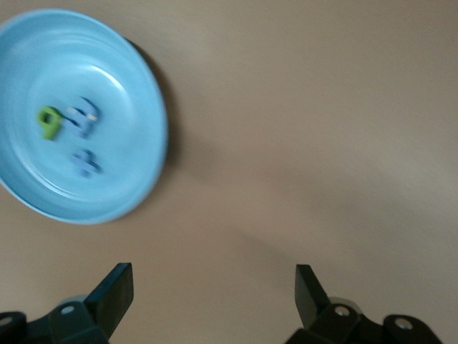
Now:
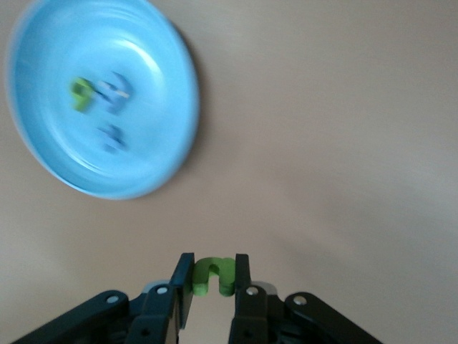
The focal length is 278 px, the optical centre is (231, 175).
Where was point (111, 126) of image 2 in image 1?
[84, 151]
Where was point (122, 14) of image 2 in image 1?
[82, 40]
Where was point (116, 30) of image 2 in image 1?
[78, 56]
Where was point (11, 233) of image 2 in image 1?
out of view
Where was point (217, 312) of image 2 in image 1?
[215, 324]
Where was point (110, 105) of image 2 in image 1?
[80, 130]
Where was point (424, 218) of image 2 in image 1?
[400, 201]
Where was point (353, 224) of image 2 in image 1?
[334, 216]
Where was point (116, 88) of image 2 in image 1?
[84, 112]
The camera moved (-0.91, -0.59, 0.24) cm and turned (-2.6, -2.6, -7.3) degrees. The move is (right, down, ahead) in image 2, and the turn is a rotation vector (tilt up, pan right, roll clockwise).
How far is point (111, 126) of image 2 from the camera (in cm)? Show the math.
In image 1: (84, 151)
Lens distortion: small
Without the rotation = (84, 151) rotated by (2.6, 2.6, 7.3) degrees = (104, 121)
Disparity in x = 104 - 111 = -7 px, too small to triangulate
Depth: about 28.8 cm
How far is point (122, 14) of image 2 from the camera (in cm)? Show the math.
In image 1: (82, 40)
Lens distortion: small
Without the rotation = (82, 40) rotated by (2.6, 2.6, 7.3) degrees = (113, 10)
Disparity in x = 113 - 122 = -9 px, too small to triangulate
Depth: about 25.5 cm
